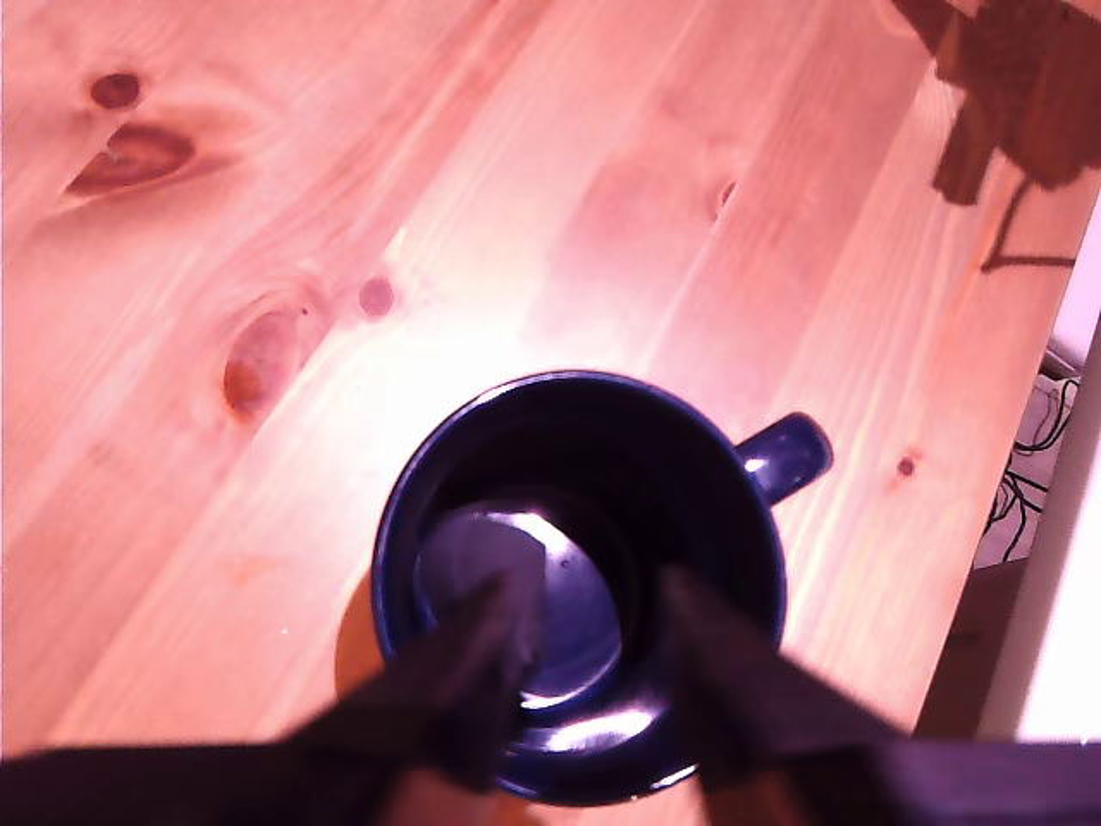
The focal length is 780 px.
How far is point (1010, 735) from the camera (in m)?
0.249
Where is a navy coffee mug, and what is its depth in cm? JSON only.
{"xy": [597, 465], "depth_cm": 20.2}
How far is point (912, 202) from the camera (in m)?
0.300
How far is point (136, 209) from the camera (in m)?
0.248
